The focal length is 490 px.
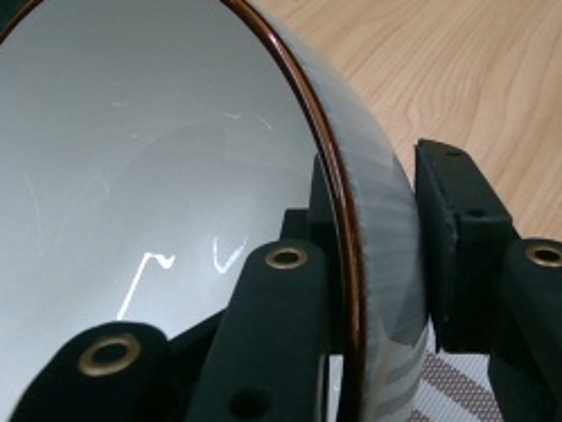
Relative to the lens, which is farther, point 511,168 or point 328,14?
point 328,14

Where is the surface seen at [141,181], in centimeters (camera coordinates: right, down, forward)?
(-4.9, -1.1, 18.6)

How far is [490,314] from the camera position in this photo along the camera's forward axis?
0.259 feet

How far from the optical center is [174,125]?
17.5 centimetres

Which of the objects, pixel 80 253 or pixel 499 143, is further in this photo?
pixel 499 143

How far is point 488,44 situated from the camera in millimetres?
295

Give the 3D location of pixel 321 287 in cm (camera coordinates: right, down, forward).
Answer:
(0.6, 1.1, 7.1)

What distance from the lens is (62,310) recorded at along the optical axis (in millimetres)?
186

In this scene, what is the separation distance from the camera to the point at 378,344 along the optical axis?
0.075 metres

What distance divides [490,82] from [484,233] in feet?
0.774

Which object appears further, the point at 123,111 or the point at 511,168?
the point at 511,168

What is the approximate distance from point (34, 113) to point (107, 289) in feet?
0.217

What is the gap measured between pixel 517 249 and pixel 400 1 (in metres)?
0.312

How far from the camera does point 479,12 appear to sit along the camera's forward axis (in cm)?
31.5

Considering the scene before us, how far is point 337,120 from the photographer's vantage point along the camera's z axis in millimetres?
83

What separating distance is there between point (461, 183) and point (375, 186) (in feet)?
0.059

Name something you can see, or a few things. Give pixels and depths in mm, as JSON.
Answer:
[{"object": "mat", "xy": [454, 420], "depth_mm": 185}]

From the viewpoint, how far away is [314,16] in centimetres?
34.7
